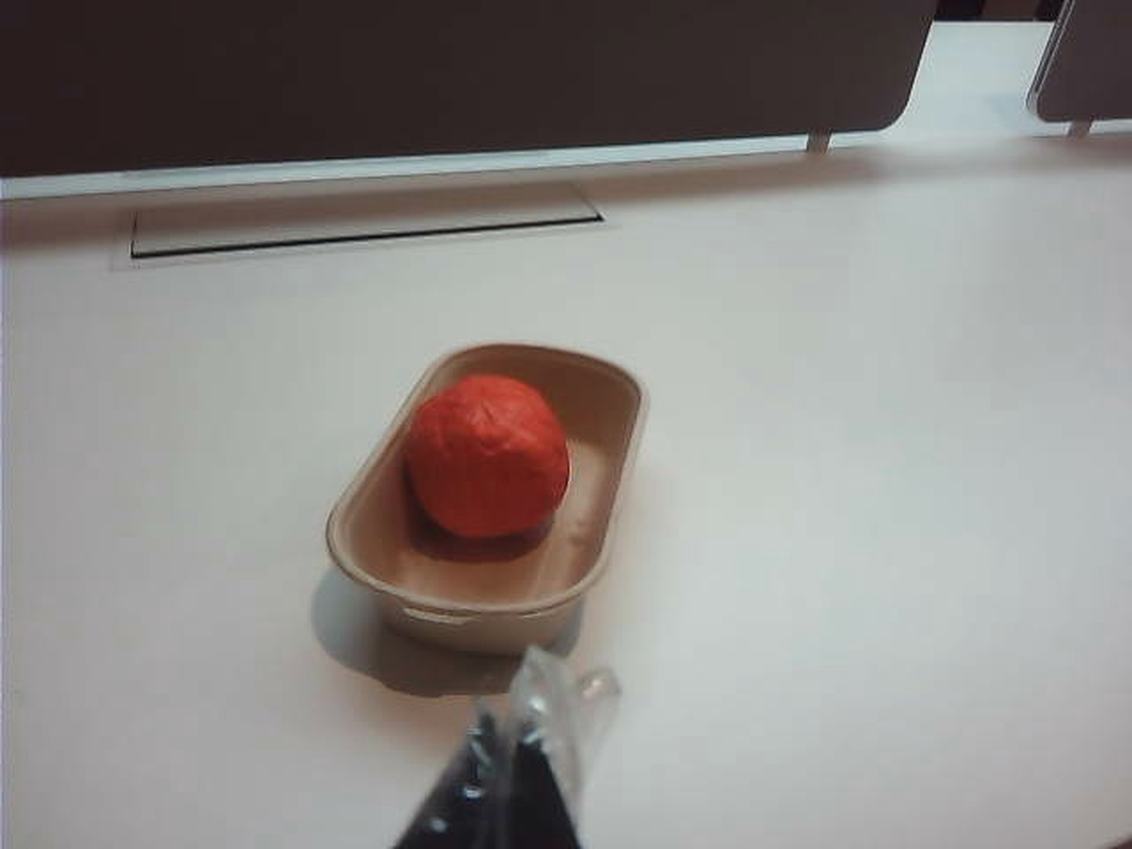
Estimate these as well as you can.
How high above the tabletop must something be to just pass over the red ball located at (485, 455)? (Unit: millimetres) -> 74
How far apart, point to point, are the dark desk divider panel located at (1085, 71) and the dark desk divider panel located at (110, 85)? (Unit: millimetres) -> 1059
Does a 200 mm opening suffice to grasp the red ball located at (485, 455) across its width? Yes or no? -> Yes.
